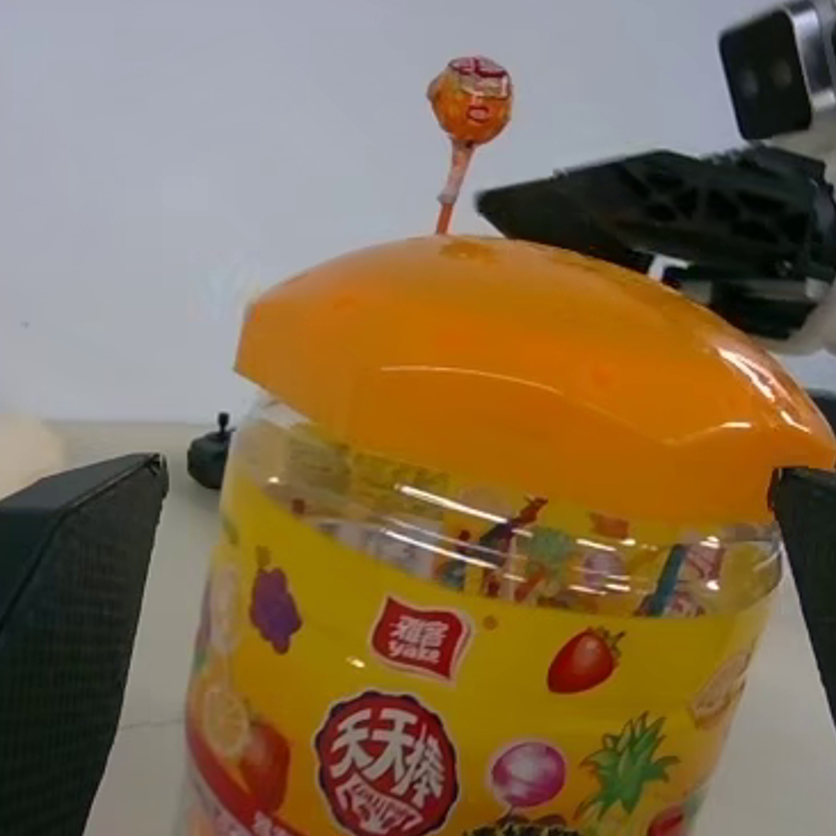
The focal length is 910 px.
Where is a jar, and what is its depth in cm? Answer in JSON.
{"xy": [453, 752], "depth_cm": 15.9}
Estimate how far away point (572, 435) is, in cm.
14.7
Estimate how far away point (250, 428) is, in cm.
18.5
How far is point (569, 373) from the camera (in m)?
0.15
